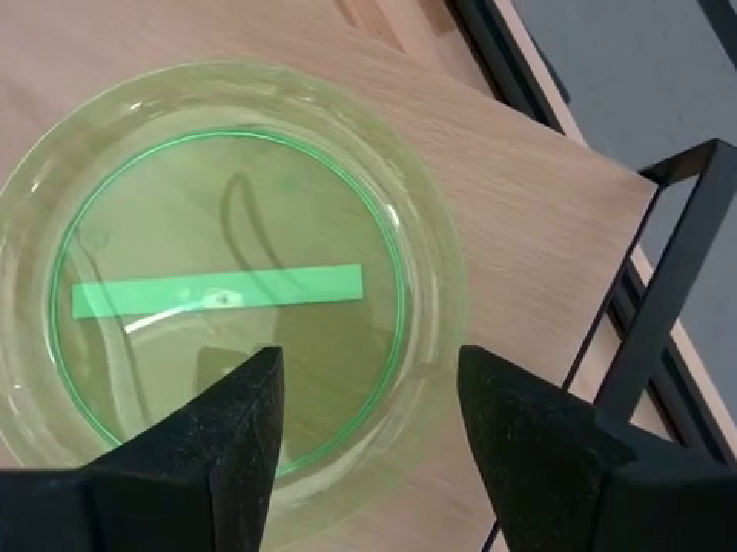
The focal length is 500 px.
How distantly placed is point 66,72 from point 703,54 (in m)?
1.781

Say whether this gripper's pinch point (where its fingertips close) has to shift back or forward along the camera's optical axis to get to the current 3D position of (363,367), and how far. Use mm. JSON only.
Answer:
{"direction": "forward", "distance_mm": 66}

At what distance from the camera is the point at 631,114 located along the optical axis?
144.3 centimetres

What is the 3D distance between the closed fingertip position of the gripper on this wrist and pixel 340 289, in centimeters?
7.0

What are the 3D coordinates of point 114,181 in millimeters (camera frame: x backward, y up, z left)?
(-172, 34, 92)

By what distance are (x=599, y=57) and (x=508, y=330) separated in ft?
5.066

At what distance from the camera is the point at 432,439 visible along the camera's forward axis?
6.83 inches

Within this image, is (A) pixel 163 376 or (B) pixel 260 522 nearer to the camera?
(B) pixel 260 522

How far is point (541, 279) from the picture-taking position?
0.185 meters

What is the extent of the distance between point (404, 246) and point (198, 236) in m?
0.074

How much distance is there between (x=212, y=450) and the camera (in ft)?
0.198

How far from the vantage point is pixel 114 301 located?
0.552ft

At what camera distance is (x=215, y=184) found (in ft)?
0.583

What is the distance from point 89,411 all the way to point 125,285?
0.045m

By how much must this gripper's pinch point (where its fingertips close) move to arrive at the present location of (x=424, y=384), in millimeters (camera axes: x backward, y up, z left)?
(-65, -19, -17)

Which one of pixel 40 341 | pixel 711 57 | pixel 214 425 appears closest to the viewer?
pixel 214 425

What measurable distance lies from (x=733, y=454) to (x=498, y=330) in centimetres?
23.9

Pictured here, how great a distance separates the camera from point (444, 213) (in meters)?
0.181

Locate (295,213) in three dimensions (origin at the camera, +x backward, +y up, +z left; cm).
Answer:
(-18.0, 2.3, 2.7)

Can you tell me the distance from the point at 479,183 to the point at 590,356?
19.5 cm

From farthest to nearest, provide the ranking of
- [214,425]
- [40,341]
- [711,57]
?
[711,57]
[40,341]
[214,425]

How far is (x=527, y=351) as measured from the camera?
18.1 centimetres

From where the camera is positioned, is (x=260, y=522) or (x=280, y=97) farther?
(x=280, y=97)

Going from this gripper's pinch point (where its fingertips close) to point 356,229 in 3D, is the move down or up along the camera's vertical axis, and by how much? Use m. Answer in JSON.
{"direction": "up", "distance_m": 0.036}

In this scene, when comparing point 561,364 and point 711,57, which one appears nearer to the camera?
point 561,364

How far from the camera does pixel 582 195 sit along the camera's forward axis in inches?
7.49

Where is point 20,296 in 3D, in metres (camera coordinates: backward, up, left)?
(-0.162, -0.007, 0.120)
